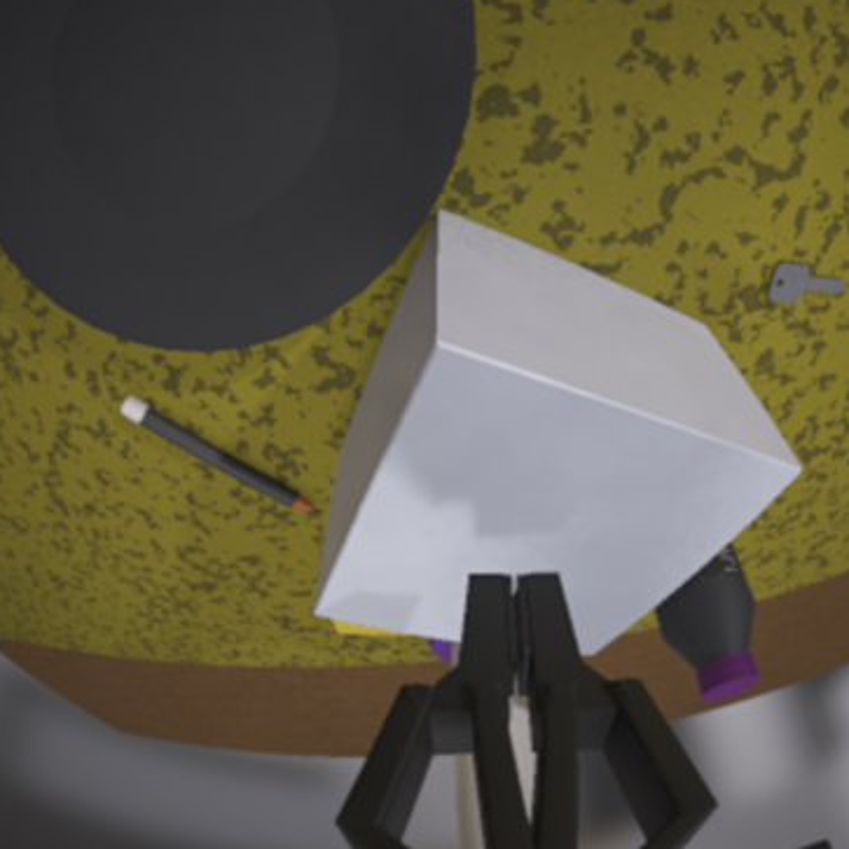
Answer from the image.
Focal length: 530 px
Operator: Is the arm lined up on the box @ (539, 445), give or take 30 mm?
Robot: No.
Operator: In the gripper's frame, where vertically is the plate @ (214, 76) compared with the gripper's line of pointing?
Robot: 153 mm up.
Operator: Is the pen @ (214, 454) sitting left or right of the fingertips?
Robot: Left.
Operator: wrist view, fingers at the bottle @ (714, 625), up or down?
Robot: Down.
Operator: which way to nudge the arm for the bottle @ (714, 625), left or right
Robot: Right.
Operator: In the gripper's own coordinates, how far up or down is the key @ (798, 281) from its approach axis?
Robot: 71 mm up.
